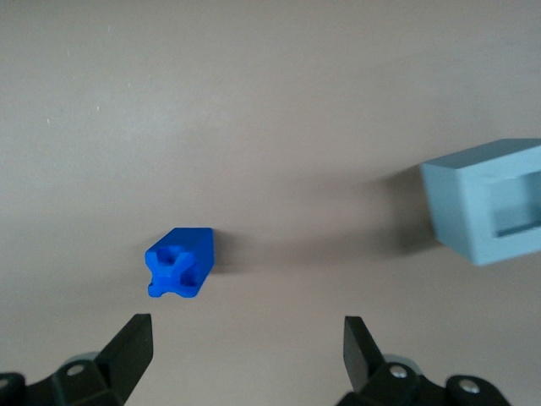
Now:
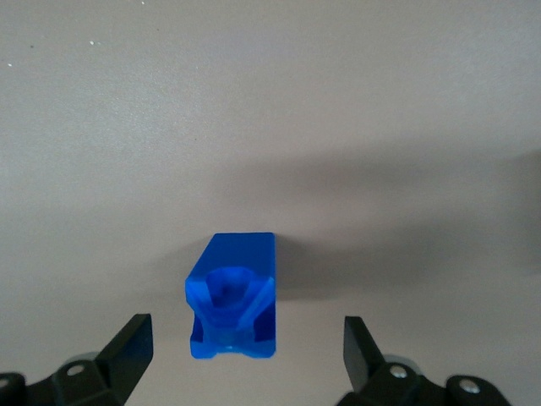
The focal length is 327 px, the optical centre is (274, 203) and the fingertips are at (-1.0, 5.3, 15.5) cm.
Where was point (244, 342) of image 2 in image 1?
[175, 286]
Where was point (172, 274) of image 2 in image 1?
[138, 258]
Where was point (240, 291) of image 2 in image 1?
[175, 259]
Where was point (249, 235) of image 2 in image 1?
[196, 229]
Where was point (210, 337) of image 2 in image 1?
[157, 282]
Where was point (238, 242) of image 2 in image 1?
[186, 233]
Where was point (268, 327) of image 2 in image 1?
[192, 279]
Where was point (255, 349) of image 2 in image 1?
[183, 290]
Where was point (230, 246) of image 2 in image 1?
[180, 235]
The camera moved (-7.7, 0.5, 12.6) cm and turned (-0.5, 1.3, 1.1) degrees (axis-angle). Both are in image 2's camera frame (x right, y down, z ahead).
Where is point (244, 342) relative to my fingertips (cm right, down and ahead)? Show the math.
Match in image 1: (175, 286)
Lens distortion: small
With the camera's turn undone = (175, 286) rotated by (0.5, -1.3, -1.1) degrees = (169, 286)
Shift in x = 169 - 244 = -75 px
Pixels from centre = 169 - 274 = -105 px
Depth = (focal length · move right - pixels from centre · move ahead) / shift = (327 · (-7.7) - (-105) · 12.6) / (-75) = (-2517.9 - (-1323)) / (-75) = -1194.9 / (-75) = 15.9 cm
Right of the camera = (x - centre x) · depth / focal length = (244 - 274) · 15.9 / 327 = -1.5 cm
Down from the camera = (y - centre y) · depth / focal length = (342 - 203) · 15.9 / 327 = 6.8 cm
From the fingertips = (right, down, depth) - fingertips = (-1.5, 6.8, 15.9) - (-1.0, 5.3, 15.5) = (-0.5, 1.5, 0.4) cm
Between the fingers? maybe
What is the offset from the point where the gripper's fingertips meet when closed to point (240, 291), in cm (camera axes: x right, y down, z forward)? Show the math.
Match in image 1: (175, 259)
Lens distortion: small
With the camera's turn undone = (175, 259) rotated by (0.5, -1.3, -1.1) degrees = (168, 258)
Shift in x = 168 - 240 = -72 px
Pixels from centre = 168 - 274 = -106 px
Depth = (focal length · move right - pixels from centre · move ahead) / shift = (327 · (-7.7) - (-106) · 12.6) / (-72) = (-2517.9 - (-1335.6)) / (-72) = -1182.3 / (-72) = 16.4 cm
Right of the camera = (x - centre x) · depth / focal length = (240 - 274) · 16.4 / 327 = -1.7 cm
Down from the camera = (y - centre y) · depth / focal length = (291 - 203) · 16.4 / 327 = 4.4 cm
From the fingertips = (right, down, depth) - fingertips = (-1.7, 4.4, 16.4) - (-1.0, 5.3, 15.5) = (-0.7, -0.9, 0.9) cm
Between the fingers? maybe
